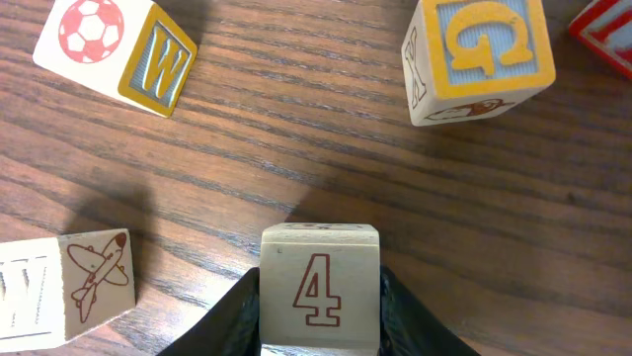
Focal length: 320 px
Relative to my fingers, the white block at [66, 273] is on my left.
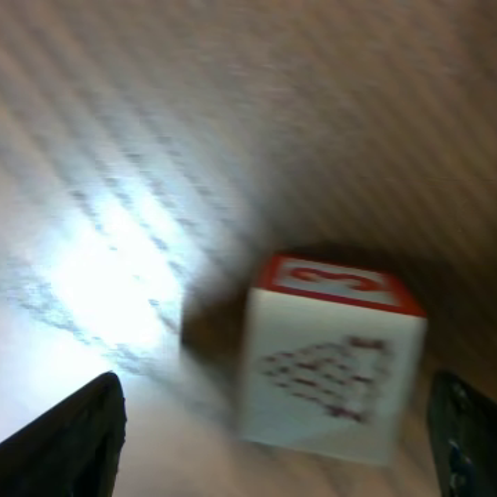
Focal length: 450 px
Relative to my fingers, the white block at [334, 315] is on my right.
